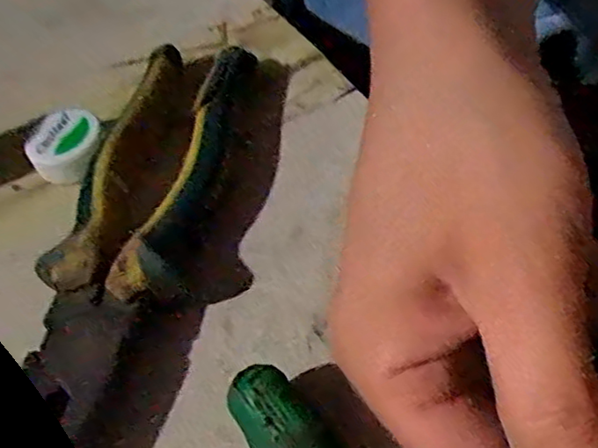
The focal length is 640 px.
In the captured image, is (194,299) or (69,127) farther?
(69,127)

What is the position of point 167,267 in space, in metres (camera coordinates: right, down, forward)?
(-0.044, 0.014, 0.213)

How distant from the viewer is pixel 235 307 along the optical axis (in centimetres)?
21.9

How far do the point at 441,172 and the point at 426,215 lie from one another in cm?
1.1

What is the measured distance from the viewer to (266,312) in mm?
217

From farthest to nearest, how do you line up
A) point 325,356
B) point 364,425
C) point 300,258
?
1. point 300,258
2. point 325,356
3. point 364,425

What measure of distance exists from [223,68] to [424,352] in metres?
0.17

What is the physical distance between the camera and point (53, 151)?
259mm

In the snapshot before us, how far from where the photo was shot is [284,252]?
232mm

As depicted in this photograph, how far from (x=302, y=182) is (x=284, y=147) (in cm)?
1.9

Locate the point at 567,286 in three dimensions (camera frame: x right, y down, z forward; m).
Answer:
(0.055, 0.013, 0.131)

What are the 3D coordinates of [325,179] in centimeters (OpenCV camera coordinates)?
(1.0, -1.7, 25.0)

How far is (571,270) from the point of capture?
0.433 ft

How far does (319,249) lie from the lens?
0.755 feet

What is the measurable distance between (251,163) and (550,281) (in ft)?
0.47

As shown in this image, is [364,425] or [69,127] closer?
[364,425]

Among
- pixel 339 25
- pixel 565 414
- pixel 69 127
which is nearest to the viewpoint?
pixel 565 414

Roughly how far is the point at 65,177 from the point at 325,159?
0.350 feet

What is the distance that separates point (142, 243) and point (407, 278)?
4.05 inches

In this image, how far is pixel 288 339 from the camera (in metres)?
0.21

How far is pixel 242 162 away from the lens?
249 millimetres

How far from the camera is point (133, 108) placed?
0.850 ft
